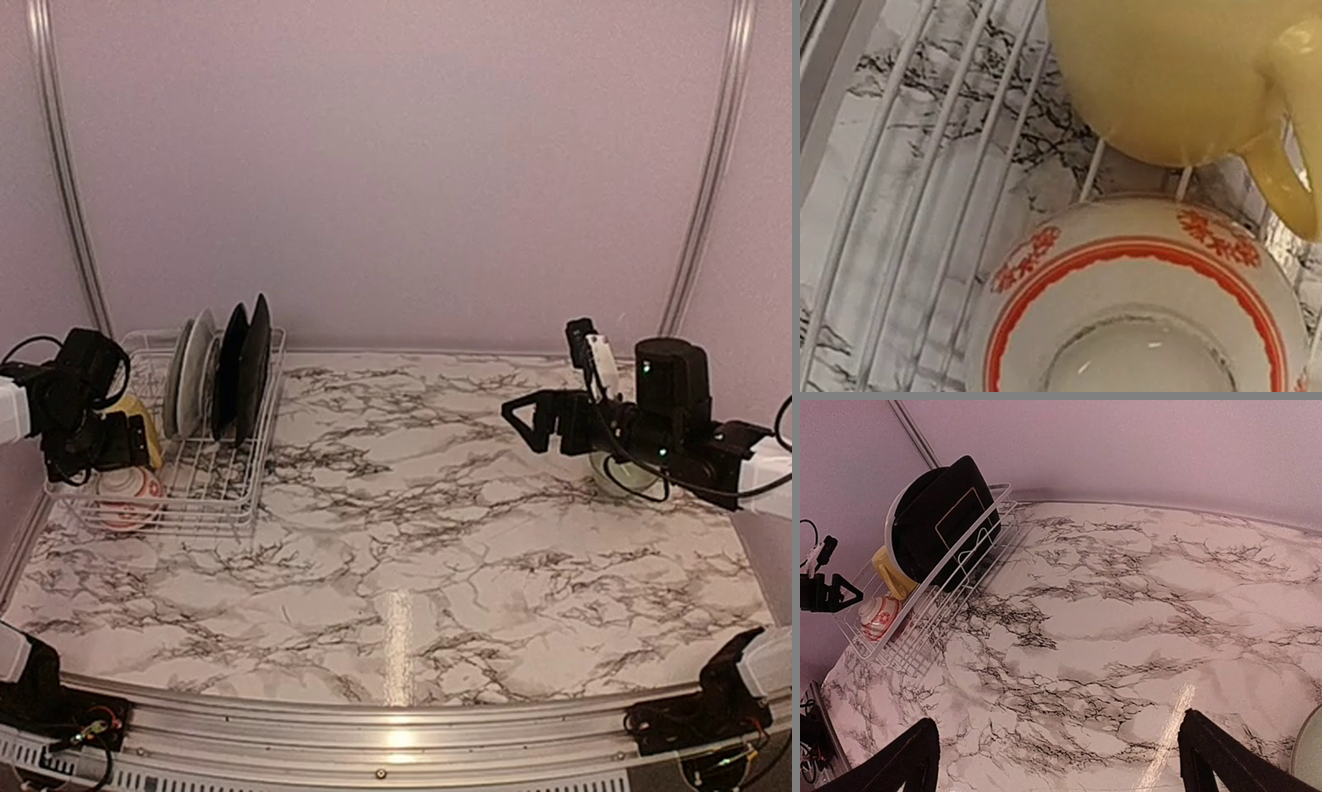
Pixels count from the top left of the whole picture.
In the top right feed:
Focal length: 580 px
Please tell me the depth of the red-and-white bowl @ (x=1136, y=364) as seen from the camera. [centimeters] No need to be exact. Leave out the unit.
13
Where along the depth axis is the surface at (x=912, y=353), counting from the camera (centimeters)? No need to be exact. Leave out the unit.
22
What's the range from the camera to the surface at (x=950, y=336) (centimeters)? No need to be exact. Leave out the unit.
22
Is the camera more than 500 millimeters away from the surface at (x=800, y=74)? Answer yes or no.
No.
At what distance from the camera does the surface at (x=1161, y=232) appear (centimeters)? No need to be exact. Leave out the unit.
15
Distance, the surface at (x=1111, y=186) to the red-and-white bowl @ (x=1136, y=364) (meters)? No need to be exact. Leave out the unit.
0.10
